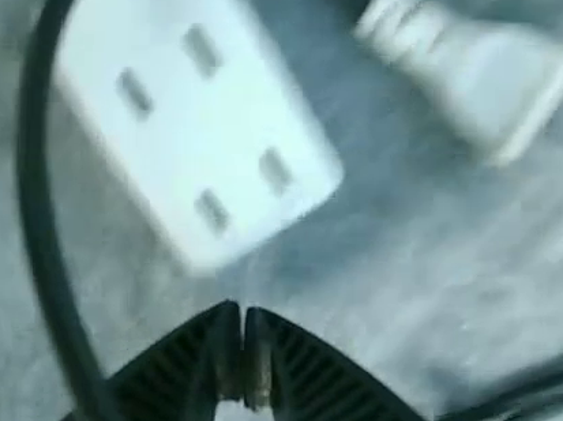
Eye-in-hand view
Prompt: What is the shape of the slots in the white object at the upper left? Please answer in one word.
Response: Rectangular

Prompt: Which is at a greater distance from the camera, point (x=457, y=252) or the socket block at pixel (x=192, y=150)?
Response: point (x=457, y=252)

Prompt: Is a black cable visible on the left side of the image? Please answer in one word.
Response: Yes

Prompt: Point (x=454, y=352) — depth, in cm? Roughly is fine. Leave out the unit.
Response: 14

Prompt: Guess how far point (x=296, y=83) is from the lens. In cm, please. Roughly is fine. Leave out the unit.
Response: 12

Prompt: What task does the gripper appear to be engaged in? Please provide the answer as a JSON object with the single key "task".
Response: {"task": "inserting a plug into a power outlet"}

